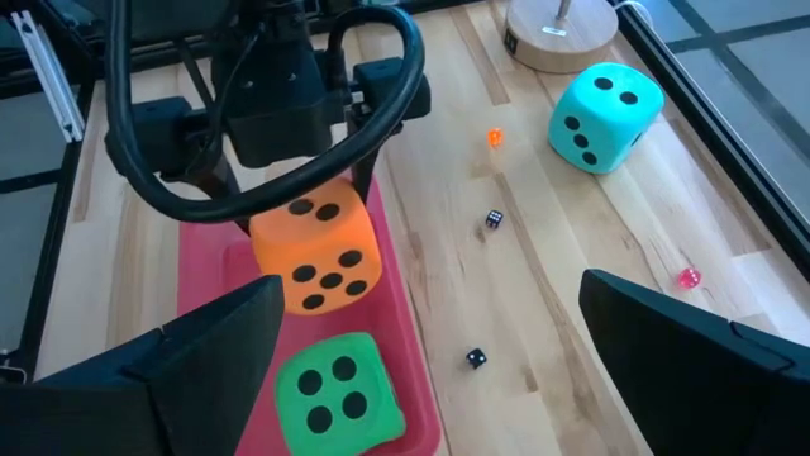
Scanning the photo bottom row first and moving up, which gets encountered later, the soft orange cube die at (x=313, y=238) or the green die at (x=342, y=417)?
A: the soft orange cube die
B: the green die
A
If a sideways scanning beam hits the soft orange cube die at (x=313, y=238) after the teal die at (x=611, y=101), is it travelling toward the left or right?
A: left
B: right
A
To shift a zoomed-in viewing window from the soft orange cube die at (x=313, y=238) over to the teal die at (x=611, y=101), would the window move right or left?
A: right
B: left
A
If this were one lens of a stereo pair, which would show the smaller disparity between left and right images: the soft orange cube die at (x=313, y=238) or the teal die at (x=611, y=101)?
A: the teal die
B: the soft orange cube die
A
